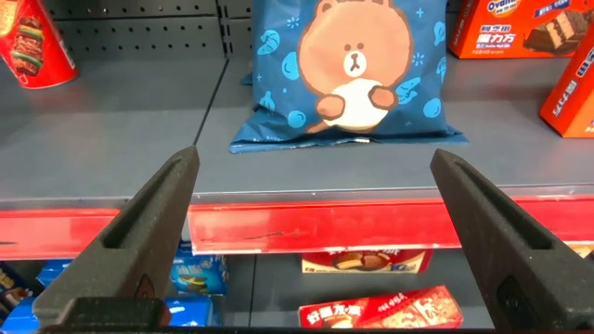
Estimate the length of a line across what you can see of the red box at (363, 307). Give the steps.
Physical size ≈ 24.5 cm
Edges: (303, 307), (458, 307)
Size in pixels = 458 - 303 = 155 px
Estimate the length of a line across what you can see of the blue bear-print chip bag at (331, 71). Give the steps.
Physical size ≈ 16.6 cm
Edges: (252, 76), (445, 66)
Size in pixels = √((445 - 252)² + (76 - 66)²) = 193 px
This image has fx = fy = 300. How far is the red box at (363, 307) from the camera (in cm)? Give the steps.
Distance = focal length · physical size / size in pixels = 300 · 24.5 / 155 = 47.4 cm
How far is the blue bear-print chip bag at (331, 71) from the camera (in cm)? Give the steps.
Distance = focal length · physical size / size in pixels = 300 · 16.6 / 193 = 25.8 cm
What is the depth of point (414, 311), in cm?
47.2
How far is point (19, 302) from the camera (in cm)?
52.3
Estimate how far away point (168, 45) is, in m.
0.454
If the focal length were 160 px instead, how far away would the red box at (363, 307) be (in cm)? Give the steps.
Distance = focal length · physical size / size in pixels = 160 · 24.5 / 155 = 25.3 cm
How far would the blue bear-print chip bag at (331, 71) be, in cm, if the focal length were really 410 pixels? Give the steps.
Distance = focal length · physical size / size in pixels = 410 · 16.6 / 193 = 35.3 cm
